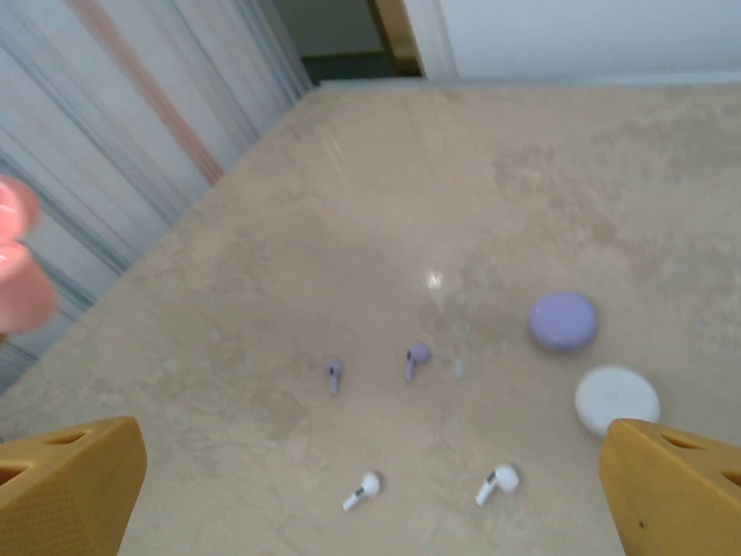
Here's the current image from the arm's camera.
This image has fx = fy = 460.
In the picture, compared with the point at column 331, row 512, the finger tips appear higher.
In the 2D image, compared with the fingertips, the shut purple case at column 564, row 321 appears higher.
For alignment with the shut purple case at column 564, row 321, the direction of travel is right.
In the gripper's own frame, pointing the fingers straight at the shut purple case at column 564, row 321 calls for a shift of 14.5 cm right and 11.3 cm down.
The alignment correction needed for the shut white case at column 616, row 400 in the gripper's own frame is 15.9 cm right and 13.2 cm down.
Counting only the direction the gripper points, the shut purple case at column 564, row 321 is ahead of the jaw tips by 22.4 cm.
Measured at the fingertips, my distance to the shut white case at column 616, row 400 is 26.1 cm.
